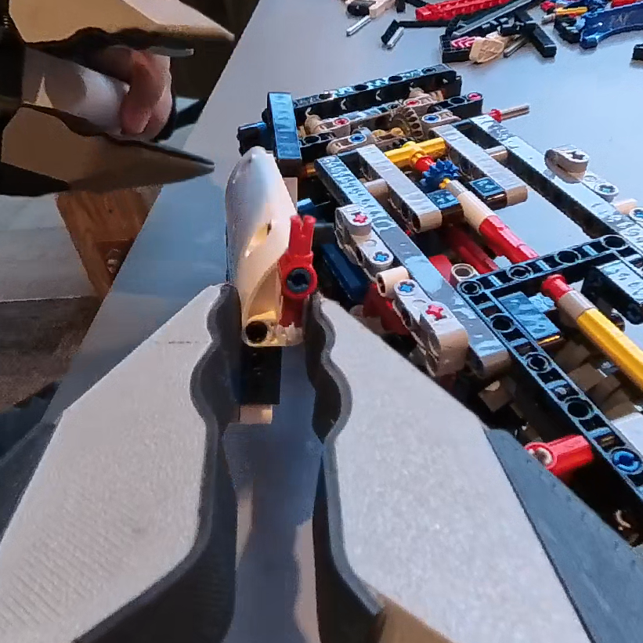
the depth at the spot at (79, 512)?
A) 109 millimetres
B) 77 millimetres
C) 155 millimetres

B

Report the depth value at the spot at (326, 355).
A) 114 millimetres
B) 183 millimetres

A

From where the camera is, is the white curved panel @ (254, 223) the more distant one compared to the spot at (337, 441)?
A) No
B) Yes

B

Please tell me the depth of the red connector @ (297, 264) as seen from the camera.
A) 510 millimetres
B) 71 millimetres
C) 264 millimetres
D) 137 millimetres

D

